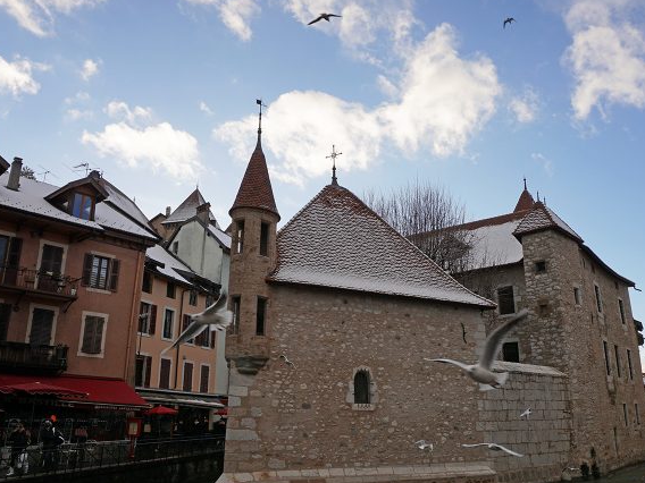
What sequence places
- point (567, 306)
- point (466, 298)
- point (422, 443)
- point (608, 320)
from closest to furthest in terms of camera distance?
point (422, 443) → point (466, 298) → point (567, 306) → point (608, 320)

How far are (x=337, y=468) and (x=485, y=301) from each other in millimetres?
7564

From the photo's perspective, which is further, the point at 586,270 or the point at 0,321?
the point at 586,270

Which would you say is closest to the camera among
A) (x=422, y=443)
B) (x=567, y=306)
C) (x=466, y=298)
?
(x=422, y=443)

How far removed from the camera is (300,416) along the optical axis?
15.6 metres

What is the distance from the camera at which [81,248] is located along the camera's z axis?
76.8 ft

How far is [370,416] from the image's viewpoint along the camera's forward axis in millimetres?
16349

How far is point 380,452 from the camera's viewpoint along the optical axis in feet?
52.9

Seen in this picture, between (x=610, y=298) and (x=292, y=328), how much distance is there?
67.5 feet

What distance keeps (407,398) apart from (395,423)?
850mm

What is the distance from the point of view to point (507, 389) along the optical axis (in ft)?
62.1

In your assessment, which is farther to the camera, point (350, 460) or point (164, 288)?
point (164, 288)

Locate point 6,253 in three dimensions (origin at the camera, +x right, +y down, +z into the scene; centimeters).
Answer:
(-1157, 45, 2150)

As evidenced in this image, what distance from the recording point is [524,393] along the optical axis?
1943cm

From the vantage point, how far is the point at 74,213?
77.4ft

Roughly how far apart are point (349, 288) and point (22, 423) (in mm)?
11094

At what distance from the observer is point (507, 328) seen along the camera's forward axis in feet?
27.8

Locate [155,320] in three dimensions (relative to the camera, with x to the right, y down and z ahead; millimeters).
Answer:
(-8468, 4027, 29161)

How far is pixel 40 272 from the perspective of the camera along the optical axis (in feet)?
71.6

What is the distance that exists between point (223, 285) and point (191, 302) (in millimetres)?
3331

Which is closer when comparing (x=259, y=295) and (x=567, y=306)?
(x=259, y=295)

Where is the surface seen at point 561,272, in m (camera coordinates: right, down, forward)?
(9.87, 1.29, 22.60)

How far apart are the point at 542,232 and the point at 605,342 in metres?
7.21
